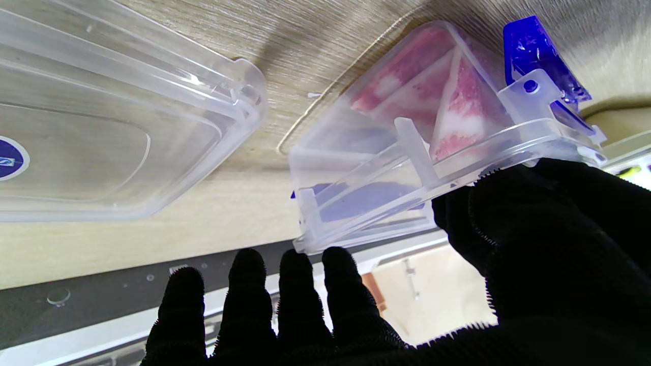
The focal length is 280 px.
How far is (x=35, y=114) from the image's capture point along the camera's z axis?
103mm

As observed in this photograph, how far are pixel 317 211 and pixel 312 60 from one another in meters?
0.066

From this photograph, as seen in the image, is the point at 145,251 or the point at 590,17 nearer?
the point at 590,17

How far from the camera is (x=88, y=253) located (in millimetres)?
276

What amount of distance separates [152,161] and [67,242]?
0.152 m

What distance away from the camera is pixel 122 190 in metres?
0.175

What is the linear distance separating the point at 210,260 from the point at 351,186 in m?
0.393

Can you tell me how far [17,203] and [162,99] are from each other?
0.122 metres

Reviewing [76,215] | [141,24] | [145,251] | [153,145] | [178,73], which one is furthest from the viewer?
[145,251]

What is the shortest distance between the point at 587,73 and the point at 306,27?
236mm

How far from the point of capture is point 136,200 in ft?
0.632

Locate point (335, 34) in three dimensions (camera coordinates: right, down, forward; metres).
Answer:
(0.008, -0.059, 0.109)

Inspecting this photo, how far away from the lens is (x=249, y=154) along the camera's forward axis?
0.180 m

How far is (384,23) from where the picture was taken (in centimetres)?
11.1

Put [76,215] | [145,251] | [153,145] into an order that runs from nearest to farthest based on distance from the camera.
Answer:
[153,145] → [76,215] → [145,251]

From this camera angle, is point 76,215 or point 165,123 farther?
point 76,215

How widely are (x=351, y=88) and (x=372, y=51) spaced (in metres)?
0.020

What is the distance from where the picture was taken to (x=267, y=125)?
0.155m

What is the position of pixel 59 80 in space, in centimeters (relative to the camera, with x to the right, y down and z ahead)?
(-8.7, -3.6, 9.3)

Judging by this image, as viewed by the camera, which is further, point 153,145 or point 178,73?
point 153,145

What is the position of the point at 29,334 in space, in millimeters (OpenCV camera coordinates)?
(-314, 164, 298)

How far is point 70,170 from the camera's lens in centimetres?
14.1

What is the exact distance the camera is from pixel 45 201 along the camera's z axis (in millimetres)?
160
